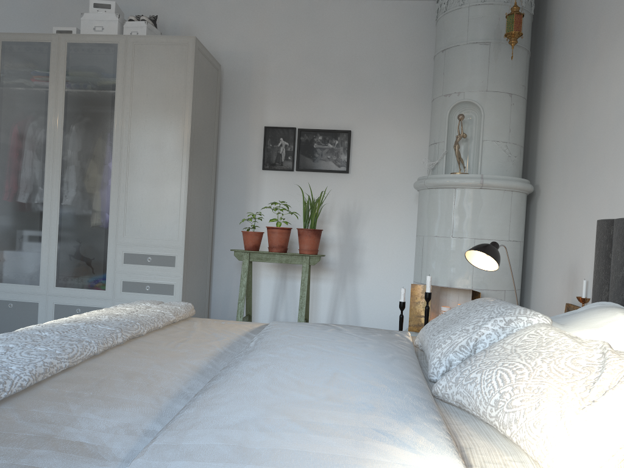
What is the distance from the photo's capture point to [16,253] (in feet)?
21.2

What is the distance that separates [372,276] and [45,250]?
7.75ft

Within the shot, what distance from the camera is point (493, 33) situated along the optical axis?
11.1 feet

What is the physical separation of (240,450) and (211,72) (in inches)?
139

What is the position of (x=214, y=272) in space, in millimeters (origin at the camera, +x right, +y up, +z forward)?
(-780, -231, 4338)

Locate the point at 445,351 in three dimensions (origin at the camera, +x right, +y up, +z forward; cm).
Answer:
(38, -31, 153)

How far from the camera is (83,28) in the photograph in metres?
3.79

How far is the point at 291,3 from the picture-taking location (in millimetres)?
4243

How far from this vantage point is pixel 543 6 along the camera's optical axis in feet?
12.2

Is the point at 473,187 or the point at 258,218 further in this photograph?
the point at 258,218

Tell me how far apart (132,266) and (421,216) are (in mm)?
1973

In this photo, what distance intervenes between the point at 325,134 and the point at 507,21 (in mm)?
1523

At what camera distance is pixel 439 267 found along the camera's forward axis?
345 cm

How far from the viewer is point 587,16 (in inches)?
114

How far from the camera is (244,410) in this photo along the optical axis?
1021 millimetres

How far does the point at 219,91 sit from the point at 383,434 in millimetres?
3657

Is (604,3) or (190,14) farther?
(190,14)

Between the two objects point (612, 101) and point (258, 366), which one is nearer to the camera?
point (258, 366)

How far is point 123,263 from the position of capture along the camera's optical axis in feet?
12.0

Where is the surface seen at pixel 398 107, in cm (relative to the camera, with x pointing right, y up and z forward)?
(66, 105, 417)

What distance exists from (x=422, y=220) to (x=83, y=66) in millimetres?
4928

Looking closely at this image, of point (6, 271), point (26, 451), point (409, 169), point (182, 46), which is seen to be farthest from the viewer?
point (6, 271)

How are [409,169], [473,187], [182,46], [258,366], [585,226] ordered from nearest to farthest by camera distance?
[258,366]
[585,226]
[473,187]
[182,46]
[409,169]
